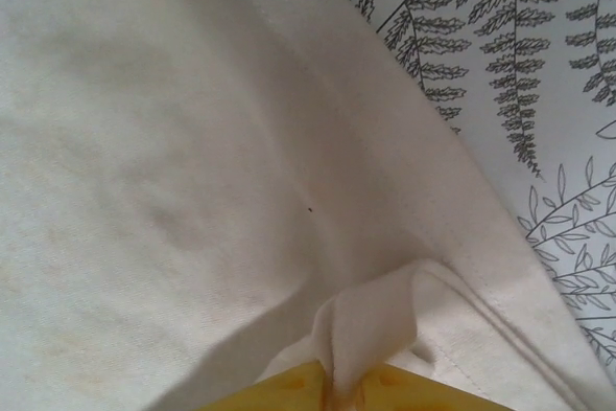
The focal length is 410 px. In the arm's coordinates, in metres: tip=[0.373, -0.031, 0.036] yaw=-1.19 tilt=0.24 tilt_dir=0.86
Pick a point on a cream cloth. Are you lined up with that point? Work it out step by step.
Cream cloth: at (365, 324)
Where the gripper would land: (342, 380)
Offset right in the image ≈ 0.005 m
Offset up in the image ≈ 0.011 m
Image right, in the arm's axes = (cos(yaw), sin(yaw)) = (cos(-1.19), sin(-1.19)) = (0.372, -0.928)
Image up, in the arm's axes = (-sin(yaw), cos(yaw)) = (0.928, 0.372)
Move = offset right × image right + offset up × image up = 0.005 × (0.372, -0.928) + 0.011 × (0.928, 0.372) = (0.012, -0.001) m
Target = tip + move = (0.373, -0.031) + (0.012, -0.001) = (0.385, -0.032) m
Length of the move = √(0.012² + (-0.001)²) = 0.012 m
Lined up (within 0.02 m)? 0.012 < 0.02, so yes
